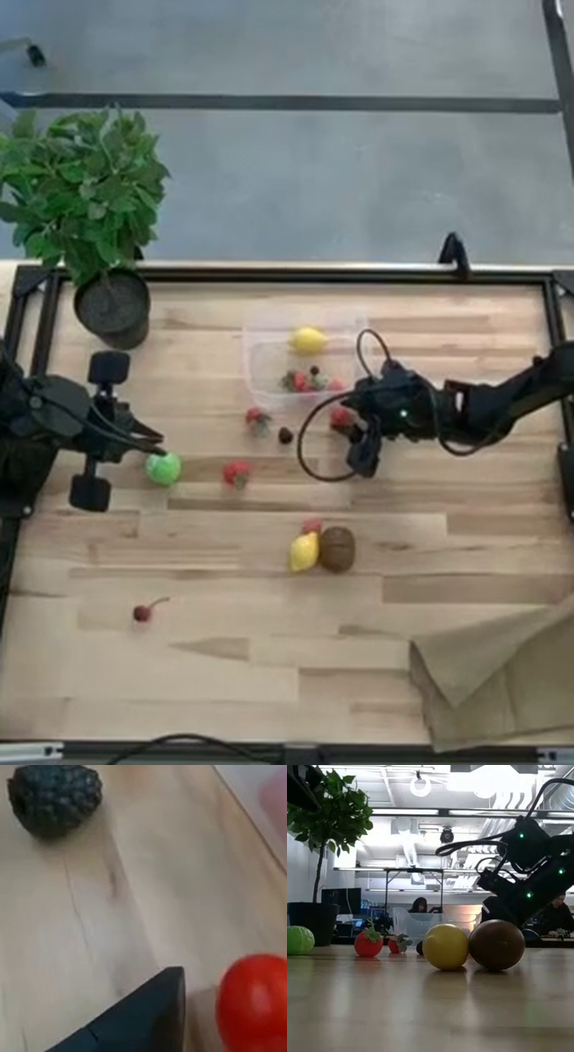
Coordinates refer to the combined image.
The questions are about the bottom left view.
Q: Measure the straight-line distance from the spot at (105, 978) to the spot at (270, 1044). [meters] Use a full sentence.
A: The vector from the spot at (105, 978) to the spot at (270, 1044) has a length of 0.048m.
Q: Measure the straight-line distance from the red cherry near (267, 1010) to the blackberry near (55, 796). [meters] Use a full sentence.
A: The vector from the red cherry near (267, 1010) to the blackberry near (55, 796) has a length of 0.087m.
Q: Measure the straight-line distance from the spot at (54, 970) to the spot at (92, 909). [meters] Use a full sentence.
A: The vector from the spot at (54, 970) to the spot at (92, 909) has a length of 0.020m.
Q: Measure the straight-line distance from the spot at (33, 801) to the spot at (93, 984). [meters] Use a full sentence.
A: The vector from the spot at (33, 801) to the spot at (93, 984) has a length of 0.056m.
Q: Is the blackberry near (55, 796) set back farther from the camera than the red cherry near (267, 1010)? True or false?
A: True.
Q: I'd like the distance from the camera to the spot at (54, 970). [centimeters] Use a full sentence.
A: From the lens, the spot at (54, 970) is about 13.2cm away.
